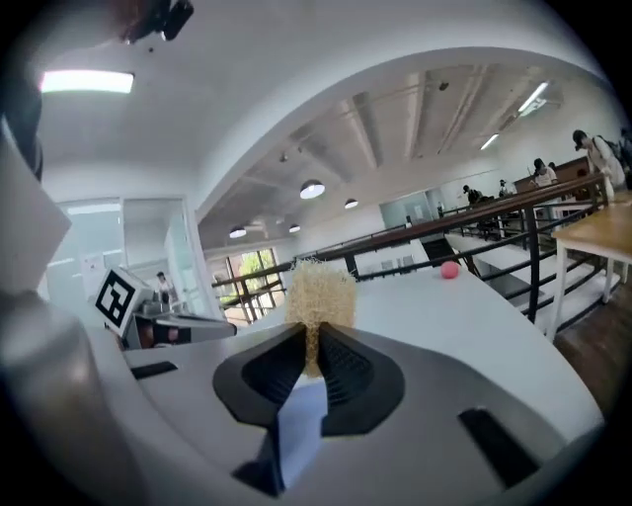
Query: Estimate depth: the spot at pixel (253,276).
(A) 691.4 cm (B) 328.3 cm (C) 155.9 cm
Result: C
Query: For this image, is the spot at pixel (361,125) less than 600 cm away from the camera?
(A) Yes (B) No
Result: A
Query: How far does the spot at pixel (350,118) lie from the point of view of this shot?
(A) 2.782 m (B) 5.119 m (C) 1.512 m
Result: A
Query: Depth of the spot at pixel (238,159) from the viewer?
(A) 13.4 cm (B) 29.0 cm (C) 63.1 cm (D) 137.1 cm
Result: D
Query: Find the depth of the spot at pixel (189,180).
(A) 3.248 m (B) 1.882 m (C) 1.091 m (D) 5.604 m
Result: B
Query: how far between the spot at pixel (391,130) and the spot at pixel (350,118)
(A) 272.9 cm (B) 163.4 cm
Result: B
